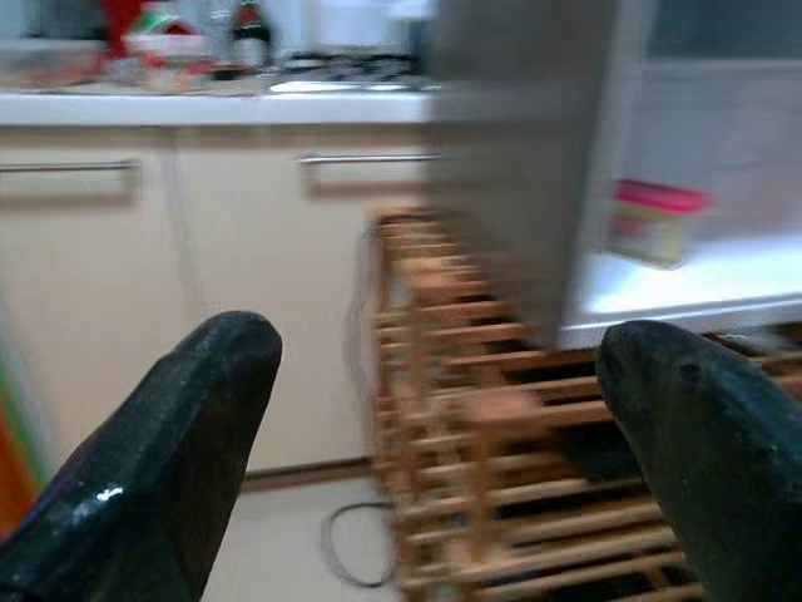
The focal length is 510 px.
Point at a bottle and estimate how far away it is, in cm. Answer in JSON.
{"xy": [252, 34], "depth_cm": 101.6}
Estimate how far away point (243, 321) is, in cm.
9.1
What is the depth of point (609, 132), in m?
0.359
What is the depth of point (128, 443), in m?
0.059
